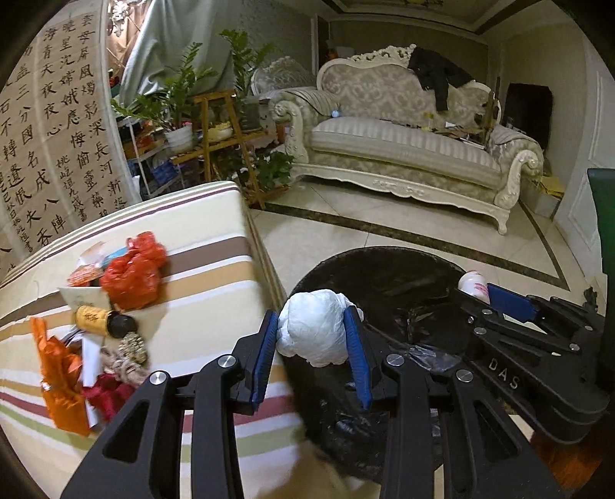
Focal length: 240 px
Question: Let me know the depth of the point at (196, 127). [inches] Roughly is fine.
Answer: Estimated at 39 inches.

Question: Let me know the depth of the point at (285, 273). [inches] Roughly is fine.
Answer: Estimated at 41 inches.

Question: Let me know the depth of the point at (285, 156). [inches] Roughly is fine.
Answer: Estimated at 55 inches.

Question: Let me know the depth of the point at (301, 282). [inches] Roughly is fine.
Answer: Estimated at 11 inches.

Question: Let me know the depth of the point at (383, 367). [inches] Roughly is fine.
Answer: Estimated at 3 inches.

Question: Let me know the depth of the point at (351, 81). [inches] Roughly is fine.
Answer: Estimated at 61 inches.

